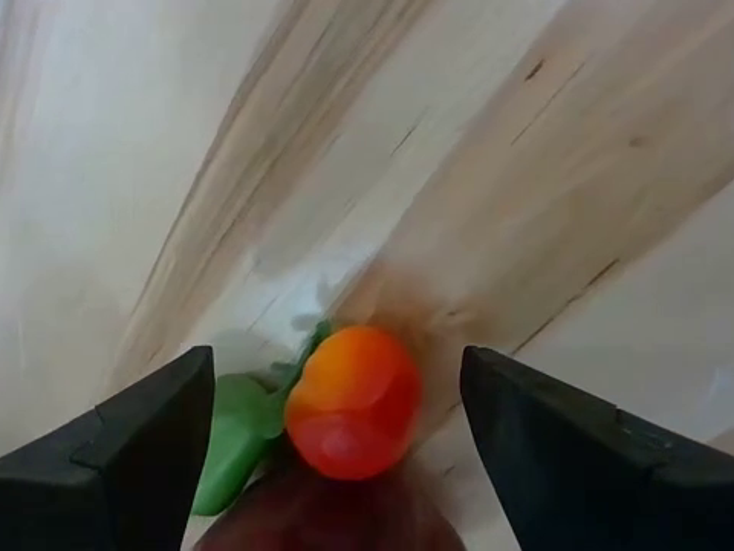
How long is a straight line from the fingertips to the tomato near (357, 395) (centimeters)? Leave out the unit.
Answer:
1.0
